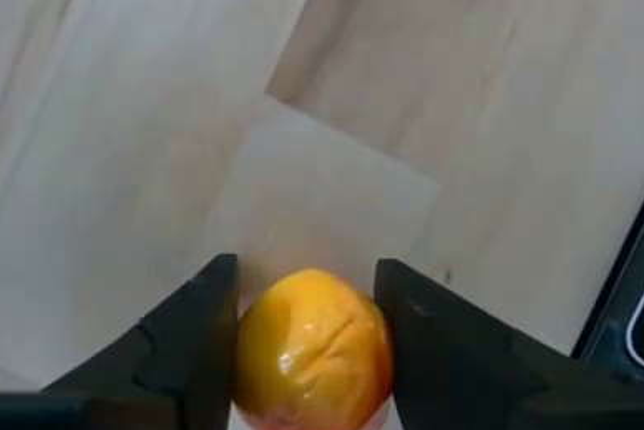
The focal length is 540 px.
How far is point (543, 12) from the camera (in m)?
0.107
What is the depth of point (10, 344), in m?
0.098
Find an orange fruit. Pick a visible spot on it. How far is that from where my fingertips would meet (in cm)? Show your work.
Where the fingertips would meet: pixel (303, 289), depth ≈ 11.0 cm
Orange fruit: pixel (314, 357), depth ≈ 8.5 cm
Forward = object depth − fingertip depth = 8.5 − 11.0 = -2.5 cm
Right of the fingertips ≈ 0.0 cm
Down from the fingertips ≈ 0.7 cm
Total distance = √(forward² + right² + down²) = √((-2.5)² + 0.0² + 0.7²) = 2.6 cm
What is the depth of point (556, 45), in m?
0.108
